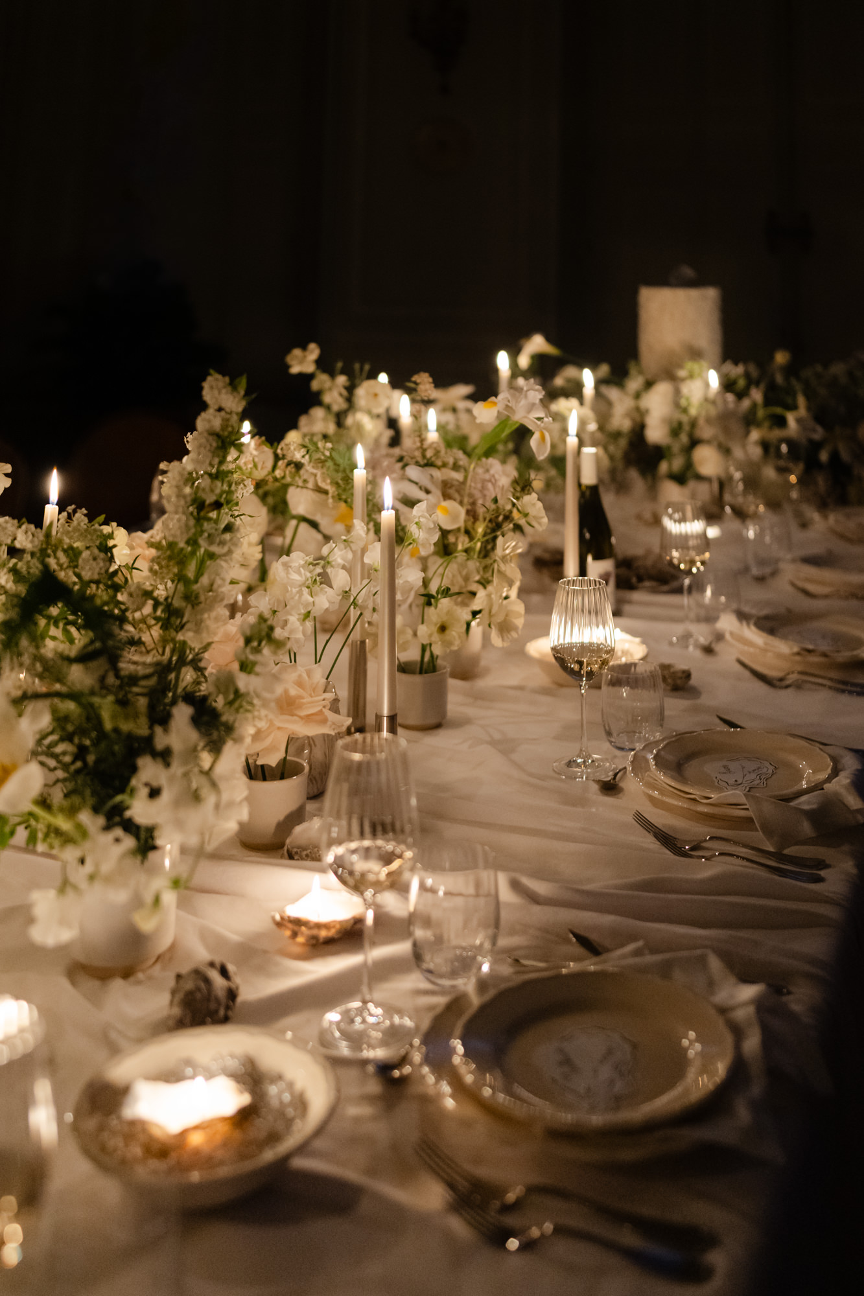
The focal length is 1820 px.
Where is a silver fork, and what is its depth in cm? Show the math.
Position in the image: (518, 1191)
Edge pixels: (419, 1155), (715, 1245)
Size in the image = √((715 − 419)² + (1245 − 1155)²) = 309 px
Actual size ≈ 19.7 cm
Distance = focal length × actual size / size in the image = 1820 × 19.7 / 309 = 116.0 cm
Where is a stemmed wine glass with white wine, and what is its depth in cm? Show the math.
Position in the image: (369, 871)
Edge pixels: (366, 1057), (371, 733)
Size in the image = √((371 − 366)² + (1057 − 733)²) = 324 px
Actual size ≈ 23.6 cm
Distance = focal length × actual size / size in the image = 1820 × 23.6 / 324 = 132.6 cm
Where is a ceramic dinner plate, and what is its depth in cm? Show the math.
Position in the image: (593, 1051)
Edge pixels: (453, 1056), (733, 1048)
Size in the image = √((733 − 453)² + (1056 − 1048)²) = 280 px
Actual size ≈ 19.8 cm
Distance = focal length × actual size / size in the image = 1820 × 19.8 / 280 = 128.7 cm
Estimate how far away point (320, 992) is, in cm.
138.2
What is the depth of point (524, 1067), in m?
1.27
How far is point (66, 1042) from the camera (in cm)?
132.5
